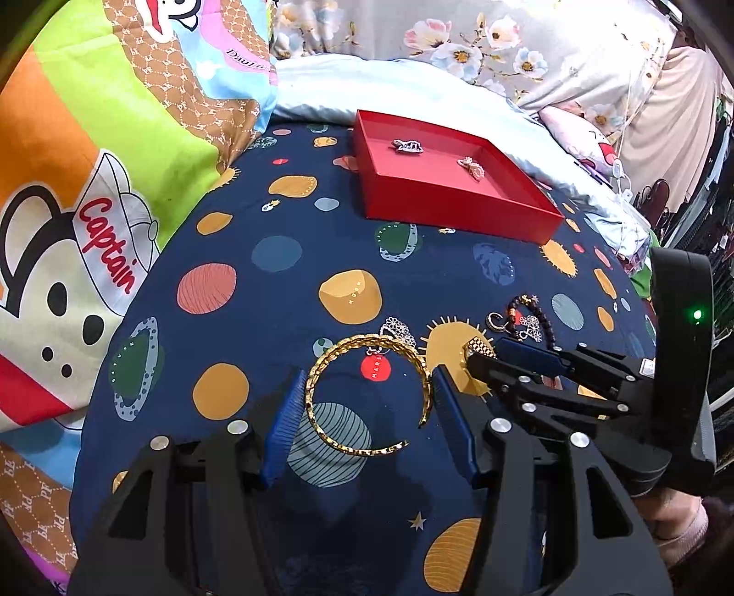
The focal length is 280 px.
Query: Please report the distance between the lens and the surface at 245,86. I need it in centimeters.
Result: 32.1 cm
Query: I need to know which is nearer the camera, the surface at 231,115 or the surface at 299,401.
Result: The surface at 299,401
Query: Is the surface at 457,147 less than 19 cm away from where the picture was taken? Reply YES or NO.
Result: NO
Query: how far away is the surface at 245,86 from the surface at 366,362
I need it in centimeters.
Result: 44.6 cm
